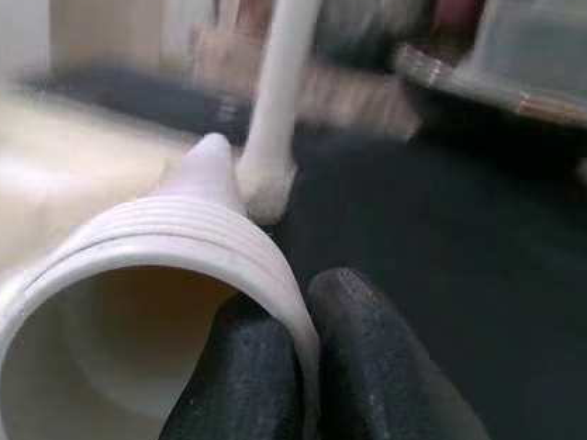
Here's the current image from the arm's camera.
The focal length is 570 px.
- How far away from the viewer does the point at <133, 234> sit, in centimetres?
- 7.4 centimetres
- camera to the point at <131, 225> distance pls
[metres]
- 0.076 metres
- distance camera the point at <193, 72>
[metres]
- 1.130 metres
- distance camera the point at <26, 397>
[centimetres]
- 7.8 centimetres
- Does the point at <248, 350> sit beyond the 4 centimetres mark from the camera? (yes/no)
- Yes
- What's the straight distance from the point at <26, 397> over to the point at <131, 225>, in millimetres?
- 30 millimetres
